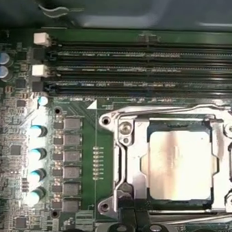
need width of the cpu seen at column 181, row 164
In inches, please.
1.9
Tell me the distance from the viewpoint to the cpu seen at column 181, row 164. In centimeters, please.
17.4
